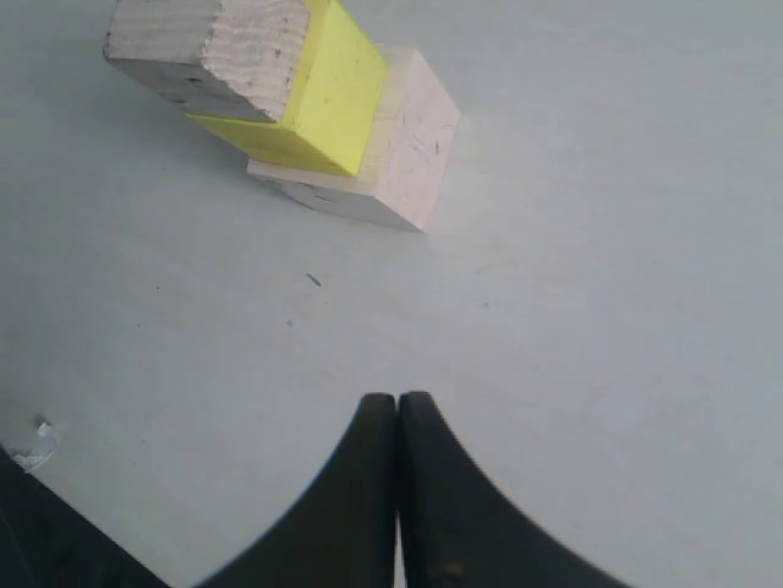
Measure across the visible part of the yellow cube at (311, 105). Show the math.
Actual size ≈ 7.9 cm
Opposite edges: (258, 158), (372, 46)
Size in pixels = sqrt((372 - 258)^2 + (158 - 46)^2) = 160 px
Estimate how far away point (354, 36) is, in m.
0.27
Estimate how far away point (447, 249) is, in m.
0.36
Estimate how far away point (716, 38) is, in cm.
31.9
